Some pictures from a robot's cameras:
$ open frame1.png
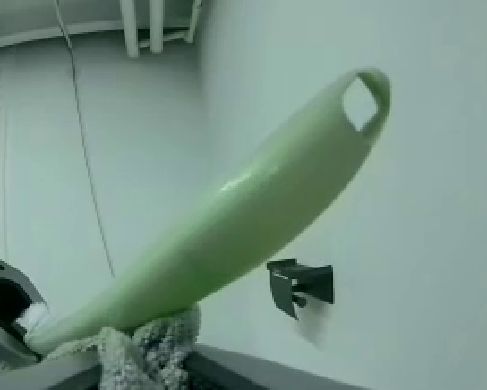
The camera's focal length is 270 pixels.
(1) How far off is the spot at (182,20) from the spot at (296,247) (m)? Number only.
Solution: 1.74
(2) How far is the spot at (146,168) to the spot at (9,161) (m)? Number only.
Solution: 0.99
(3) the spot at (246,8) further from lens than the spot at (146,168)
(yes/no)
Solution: No
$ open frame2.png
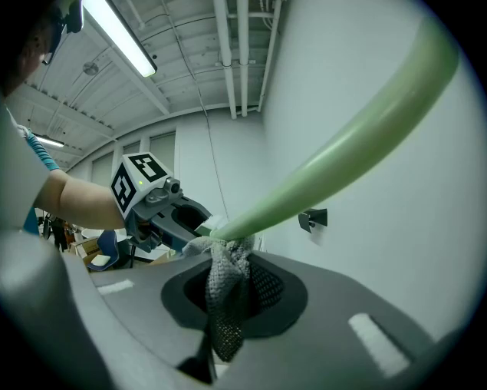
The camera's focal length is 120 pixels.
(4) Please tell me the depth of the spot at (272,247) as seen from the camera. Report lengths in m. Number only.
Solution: 1.77
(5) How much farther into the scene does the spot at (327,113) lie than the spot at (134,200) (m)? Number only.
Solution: 0.31
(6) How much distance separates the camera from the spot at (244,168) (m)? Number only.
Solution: 1.74
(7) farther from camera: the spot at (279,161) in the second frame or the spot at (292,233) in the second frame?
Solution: spot at (279,161) in the second frame
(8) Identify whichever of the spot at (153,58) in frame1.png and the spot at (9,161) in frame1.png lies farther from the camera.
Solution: spot at (153,58) in frame1.png
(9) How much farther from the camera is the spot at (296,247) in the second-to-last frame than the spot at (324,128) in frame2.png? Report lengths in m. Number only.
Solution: 0.36
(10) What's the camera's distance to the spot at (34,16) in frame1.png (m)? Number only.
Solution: 1.38
